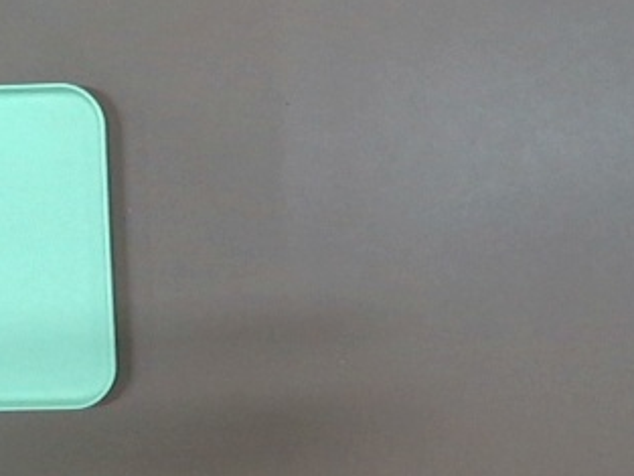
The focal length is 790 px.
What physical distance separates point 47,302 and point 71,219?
7.2cm

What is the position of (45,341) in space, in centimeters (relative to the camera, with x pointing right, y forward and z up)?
(-22.2, 66.7, -8.5)

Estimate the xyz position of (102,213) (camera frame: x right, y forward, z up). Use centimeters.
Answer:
(-17.4, 65.8, 2.0)

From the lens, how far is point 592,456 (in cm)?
62.6

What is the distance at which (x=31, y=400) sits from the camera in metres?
0.669

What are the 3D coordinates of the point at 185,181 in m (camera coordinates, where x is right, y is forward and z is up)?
(-0.106, 0.653, 0.046)

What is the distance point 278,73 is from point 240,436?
0.300 m

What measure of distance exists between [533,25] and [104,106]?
354 millimetres

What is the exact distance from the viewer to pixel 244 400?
65.5 cm

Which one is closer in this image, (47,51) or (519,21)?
(519,21)

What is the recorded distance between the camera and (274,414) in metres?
0.653

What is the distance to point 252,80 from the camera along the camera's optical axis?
644 mm

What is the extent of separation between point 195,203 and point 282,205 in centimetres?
7.1

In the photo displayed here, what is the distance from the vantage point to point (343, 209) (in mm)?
641

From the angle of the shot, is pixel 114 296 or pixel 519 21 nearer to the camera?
pixel 519 21

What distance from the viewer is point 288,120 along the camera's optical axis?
64.2cm

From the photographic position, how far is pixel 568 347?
0.625m

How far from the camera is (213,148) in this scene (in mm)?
650

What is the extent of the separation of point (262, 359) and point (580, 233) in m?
0.280

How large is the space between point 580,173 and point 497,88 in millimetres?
96
